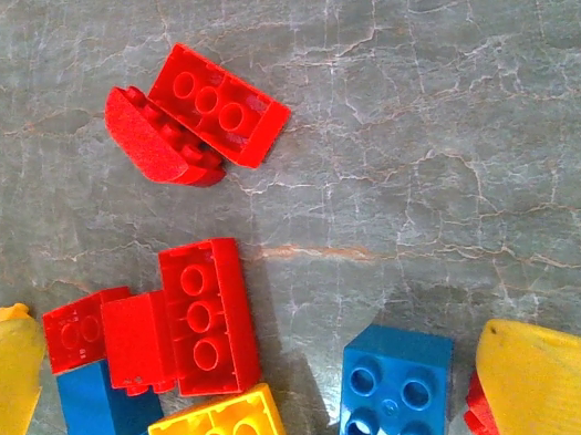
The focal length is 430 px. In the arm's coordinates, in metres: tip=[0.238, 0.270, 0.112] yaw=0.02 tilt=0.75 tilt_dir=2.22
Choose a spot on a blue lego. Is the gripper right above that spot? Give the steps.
Blue lego: at (394, 369)
Going straight down, the gripper lands at: (374, 291)
Error right in the picture ~ 0.016 m
Error up in the picture ~ -0.018 m
Picture right, in the arm's axes = (cos(yaw), sin(yaw)) = (cos(0.02), sin(0.02)) = (1.000, 0.020)
Picture up, in the arm's axes = (-sin(yaw), cos(yaw)) = (-0.020, 1.000)
Move = error right * picture right + error up * picture up = 0.016 * (1.000, 0.020) + (-0.018) * (-0.020, 1.000) = (0.016, -0.018) m
New position = tip + move = (0.238, 0.270) + (0.016, -0.018) = (0.254, 0.252) m
Length of the move = sqrt(0.016**2 + (-0.018)**2) = 0.024 m
Lined up (within 0.02 m)? 0.024 >= 0.02, so no
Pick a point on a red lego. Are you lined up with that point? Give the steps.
Red lego: at (237, 120)
Going straight down, the gripper lands at: (374, 291)
Error right in the picture ~ -0.054 m
Error up in the picture ~ 0.075 m
Picture right, in the arm's axes = (cos(yaw), sin(yaw)) = (cos(0.02), sin(0.02)) = (1.000, 0.020)
Picture up, in the arm's axes = (-sin(yaw), cos(yaw)) = (-0.020, 1.000)
Move = error right * picture right + error up * picture up = -0.054 * (1.000, 0.020) + 0.075 * (-0.020, 1.000) = (-0.056, 0.074) m
New position = tip + move = (0.238, 0.270) + (-0.056, 0.074) = (0.182, 0.344) m
Length of the move = sqrt((-0.056)**2 + 0.074**2) = 0.093 m
Lined up (within 0.02 m)? 0.093 >= 0.02, so no
